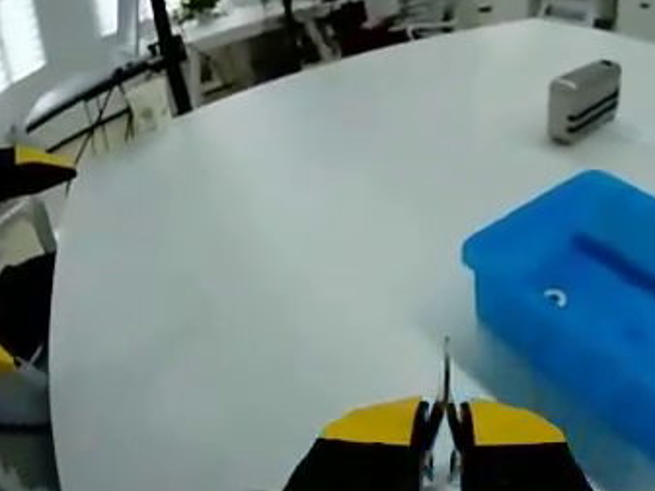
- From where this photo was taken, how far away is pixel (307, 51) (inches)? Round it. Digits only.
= 87
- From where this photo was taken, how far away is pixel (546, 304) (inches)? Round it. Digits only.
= 6
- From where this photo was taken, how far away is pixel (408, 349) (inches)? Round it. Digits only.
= 9
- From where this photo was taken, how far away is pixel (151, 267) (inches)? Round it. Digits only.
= 13
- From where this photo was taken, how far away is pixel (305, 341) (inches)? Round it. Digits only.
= 9
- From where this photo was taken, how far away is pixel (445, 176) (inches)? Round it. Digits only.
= 13
